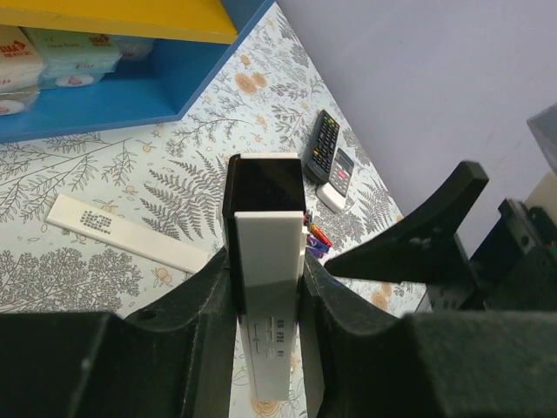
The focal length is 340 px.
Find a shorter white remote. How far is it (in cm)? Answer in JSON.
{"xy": [70, 213], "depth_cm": 29.1}
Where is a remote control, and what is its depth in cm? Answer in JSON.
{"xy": [322, 145], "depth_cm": 56.7}
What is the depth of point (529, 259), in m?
0.162
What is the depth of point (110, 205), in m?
0.322
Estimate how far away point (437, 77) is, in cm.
63.2
